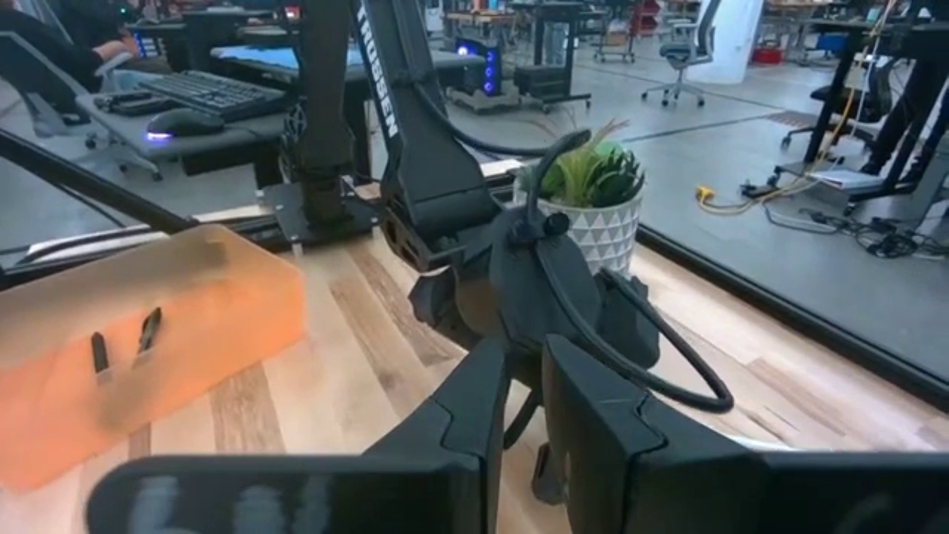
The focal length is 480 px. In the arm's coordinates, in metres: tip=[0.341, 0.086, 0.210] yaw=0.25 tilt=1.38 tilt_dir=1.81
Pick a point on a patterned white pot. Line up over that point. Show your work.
Patterned white pot: pixel (601, 224)
Going straight down, the gripper lands: below the image
Error right in the image: about 0.111 m
Error up in the image: about 0.324 m
Image right, in the arm's axes = (cos(yaw), sin(yaw)) = (cos(0.25), sin(0.25)) = (0.969, 0.247)
Image up, in the arm's axes = (-sin(yaw), cos(yaw)) = (-0.247, 0.969)
Move = error right * image right + error up * image up = 0.111 * (0.969, 0.247) + 0.324 * (-0.247, 0.969) = (0.028, 0.341) m
Target = tip + move = (0.341, 0.086) + (0.028, 0.341) = (0.369, 0.427) m
Distance to move = sqrt(0.028^2 + 0.341^2) = 0.342 m
Lined up already (within 0.02 m)? 0.342 >= 0.02, so no
